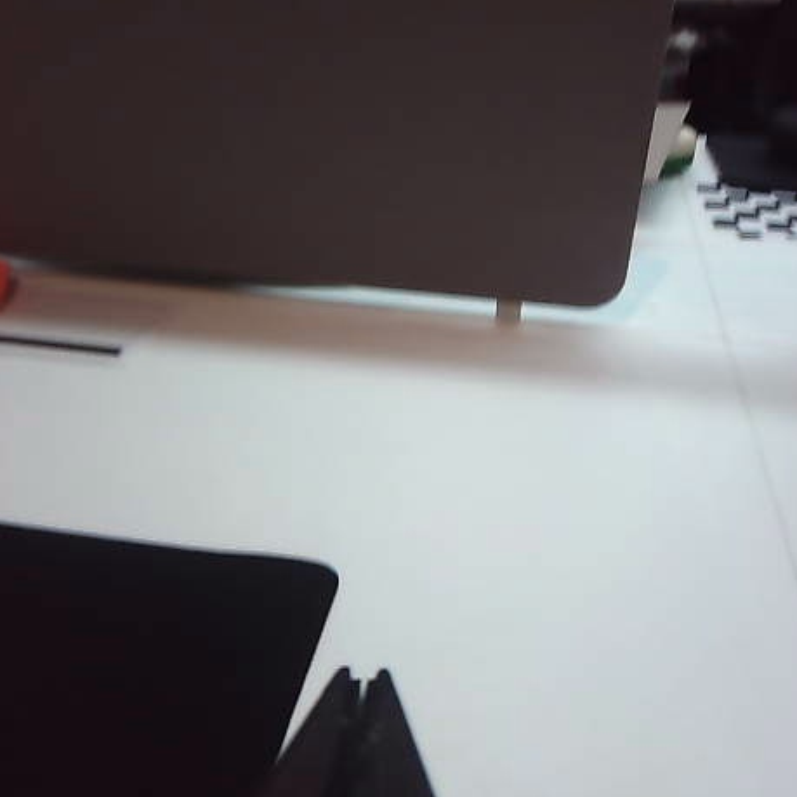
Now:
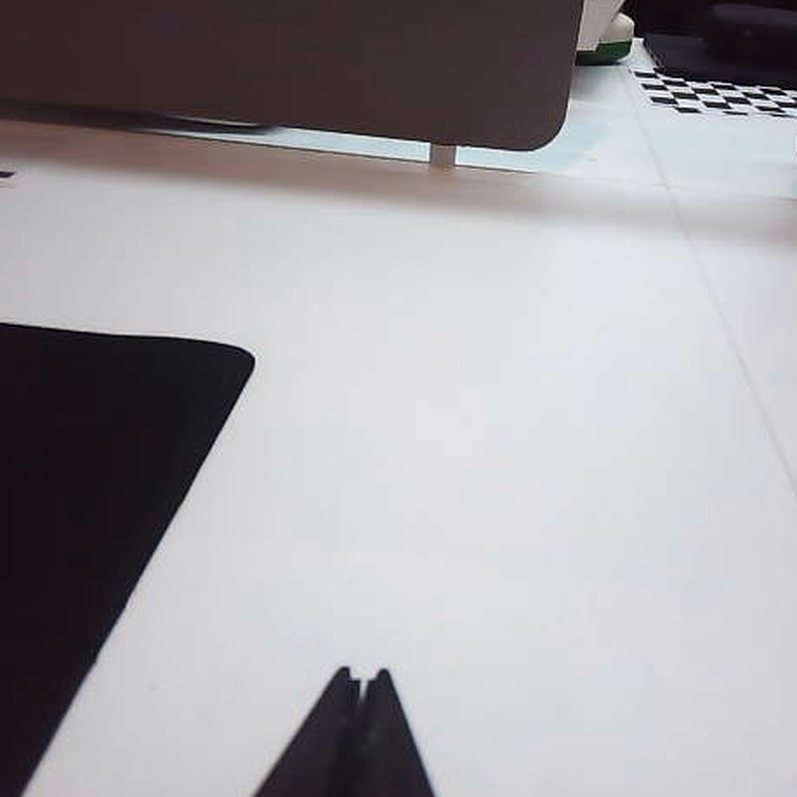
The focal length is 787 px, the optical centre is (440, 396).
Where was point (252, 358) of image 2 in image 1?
[335, 578]
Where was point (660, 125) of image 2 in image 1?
[721, 258]
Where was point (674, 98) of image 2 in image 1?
[736, 219]
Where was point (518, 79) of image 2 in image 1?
[579, 248]
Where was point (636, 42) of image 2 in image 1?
[699, 145]
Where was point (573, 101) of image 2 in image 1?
[637, 237]
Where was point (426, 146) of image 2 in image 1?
[493, 302]
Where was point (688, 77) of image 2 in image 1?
[751, 187]
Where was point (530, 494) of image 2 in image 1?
[588, 739]
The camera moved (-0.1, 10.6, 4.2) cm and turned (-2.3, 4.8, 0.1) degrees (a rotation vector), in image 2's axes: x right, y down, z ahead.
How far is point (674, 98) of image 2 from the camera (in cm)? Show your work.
Same point in image 1: (736, 219)
Lens distortion: small
With the camera's turn undone = (736, 219) rotated by (2.3, -4.8, -0.1) degrees = (665, 190)
Shift in y = 190 - 98 = 92 px
Pixels from centre = 190 - 396 = -206 px
Depth = (focal length * move down - pixels from centre * move ahead) / shift = (787 * 10.6 - (-206) * 4.2) / 92 = (8342.2 - (-865.2)) / 92 = 9207.4 / 92 = 100.1 cm
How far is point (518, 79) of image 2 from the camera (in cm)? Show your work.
Same point in image 1: (579, 248)
Lens distortion: small
With the camera's turn undone = (579, 248) rotated by (2.3, -4.8, -0.1) degrees = (512, 217)
Shift in y = 217 - 79 = 138 px
Pixels from centre = 217 - 396 = -179 px
Depth = (focal length * move down - pixels from centre * move ahead) / shift = (787 * 10.6 - (-179) * 4.2) / 138 = (8342.2 - (-751.8)) / 138 = 9094 / 138 = 65.9 cm
